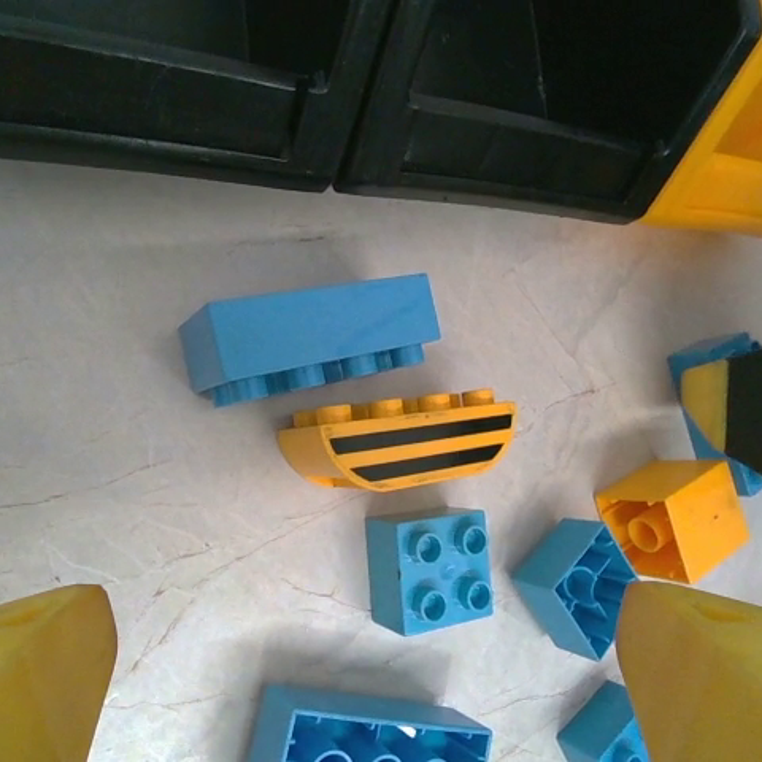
Reading the scene left to right like a line of text, which comes first, the blue brick near 429,572 or the blue square lego near 602,734?
Options: the blue brick | the blue square lego
-> the blue brick
Suppose a tracker confused the two and placed the blue brick near 429,572 at the blue square lego near 602,734's location. In the image, is its error toward the right or left?
Options: left | right
-> right
